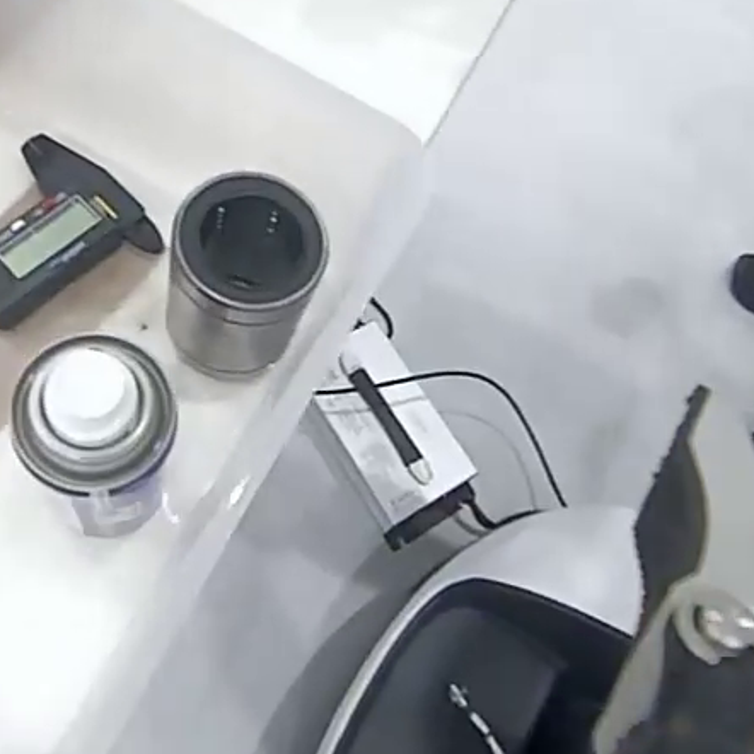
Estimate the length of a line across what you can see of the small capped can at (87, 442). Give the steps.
True size ~ 4.1 cm
Endpoints: (43, 482), (163, 375)
Apparent size = sqrt((163 - 43)**2 + (482 - 375)**2) = 161 px
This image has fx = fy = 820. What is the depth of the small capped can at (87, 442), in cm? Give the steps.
Distance = focal length * true size / apparent size = 820 * 4.1 / 161 = 20.9 cm
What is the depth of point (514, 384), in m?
1.176
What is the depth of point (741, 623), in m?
0.086
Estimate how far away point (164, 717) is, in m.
0.982
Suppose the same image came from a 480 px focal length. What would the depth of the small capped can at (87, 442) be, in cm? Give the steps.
Distance = focal length * true size / apparent size = 480 * 4.1 / 161 = 12.2 cm
